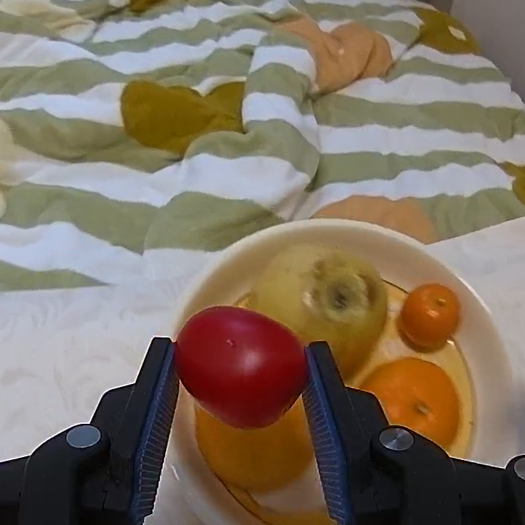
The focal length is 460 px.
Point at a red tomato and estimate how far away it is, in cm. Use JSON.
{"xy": [240, 375], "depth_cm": 10.0}
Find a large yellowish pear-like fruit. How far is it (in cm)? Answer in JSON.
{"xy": [320, 302], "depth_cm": 20.2}
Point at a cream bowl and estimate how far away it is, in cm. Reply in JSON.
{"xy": [488, 316], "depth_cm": 24.0}
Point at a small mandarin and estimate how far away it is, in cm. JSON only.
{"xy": [427, 313], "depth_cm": 23.8}
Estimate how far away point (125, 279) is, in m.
0.455
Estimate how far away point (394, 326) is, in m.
0.262
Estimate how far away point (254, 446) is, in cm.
17.4
